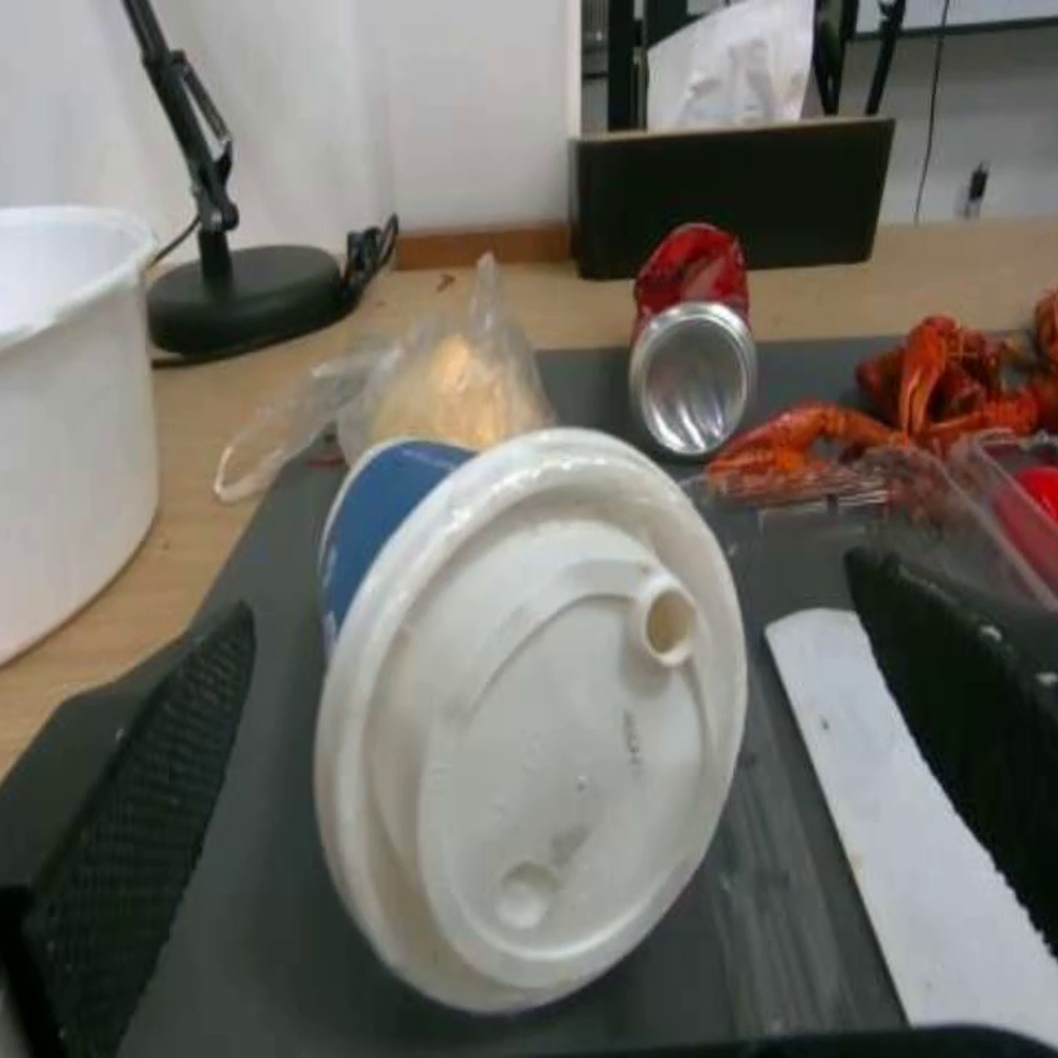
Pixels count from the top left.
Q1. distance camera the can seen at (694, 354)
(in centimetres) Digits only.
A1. 30.1

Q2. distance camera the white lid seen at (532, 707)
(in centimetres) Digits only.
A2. 12.4

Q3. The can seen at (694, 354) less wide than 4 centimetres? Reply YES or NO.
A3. NO

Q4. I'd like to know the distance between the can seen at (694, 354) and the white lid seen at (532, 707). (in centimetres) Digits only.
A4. 21.0

